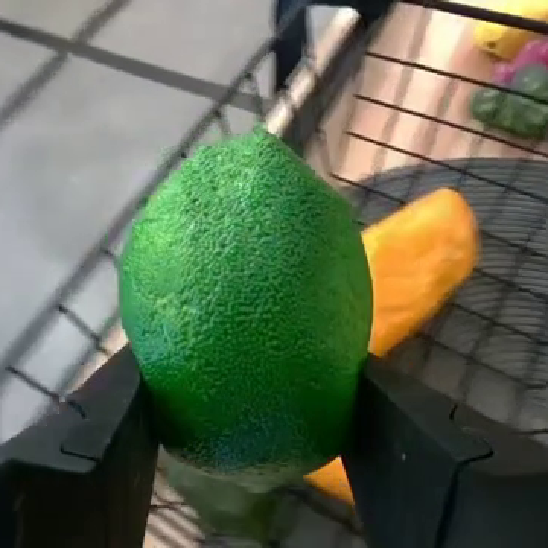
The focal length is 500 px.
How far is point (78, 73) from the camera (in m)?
1.827
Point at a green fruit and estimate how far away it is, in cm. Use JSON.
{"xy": [247, 282], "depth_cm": 7.8}
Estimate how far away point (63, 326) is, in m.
1.319
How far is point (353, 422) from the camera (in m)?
0.090
